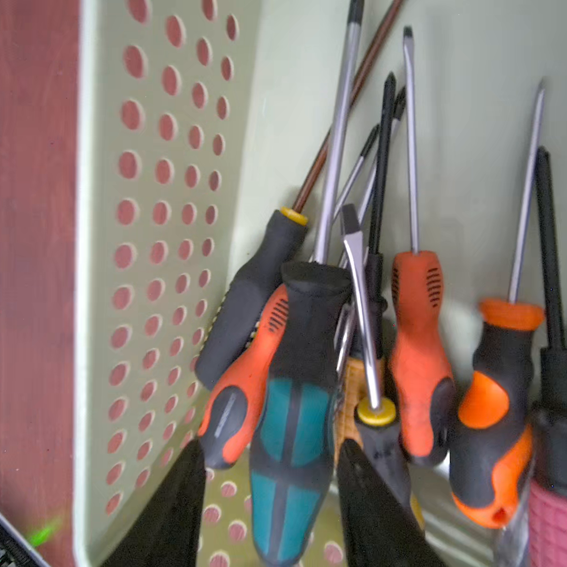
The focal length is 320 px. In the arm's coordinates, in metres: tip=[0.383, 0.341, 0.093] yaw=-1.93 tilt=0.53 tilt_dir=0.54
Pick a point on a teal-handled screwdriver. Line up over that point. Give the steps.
Teal-handled screwdriver: pixel (292, 442)
Spot straight below the gripper: (288, 427)
Offset right in the image ≈ 0.003 m
Offset up in the image ≈ -0.004 m
Image right, in the arm's axes = (cos(yaw), sin(yaw)) = (cos(-1.93), sin(-1.93)) = (-0.352, -0.936)
Image up, in the arm's axes = (-sin(yaw), cos(yaw)) = (0.936, -0.352)
Move = offset right × image right + offset up × image up = 0.003 × (-0.352, -0.936) + (-0.004) × (0.936, -0.352) = (-0.005, -0.001) m
Goal = tip + move = (0.383, 0.341) + (-0.005, -0.001) = (0.378, 0.340) m
Length of the move = √((-0.005)² + (-0.001)²) = 0.005 m
Lined up before moving (within 0.02 m)? 0.005 < 0.02, so yes
